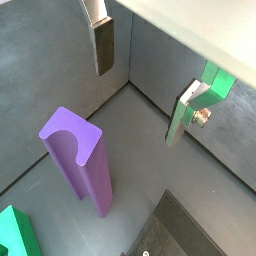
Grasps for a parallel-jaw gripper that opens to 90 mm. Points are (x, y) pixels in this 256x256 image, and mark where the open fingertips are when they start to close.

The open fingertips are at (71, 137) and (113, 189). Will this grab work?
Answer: No

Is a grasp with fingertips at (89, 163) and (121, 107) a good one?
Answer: No

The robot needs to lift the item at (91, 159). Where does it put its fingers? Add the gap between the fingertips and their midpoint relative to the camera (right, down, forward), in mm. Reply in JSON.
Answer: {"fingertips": [[44, 154], [109, 139]], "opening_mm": 78, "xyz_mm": [-57, 16, 189]}

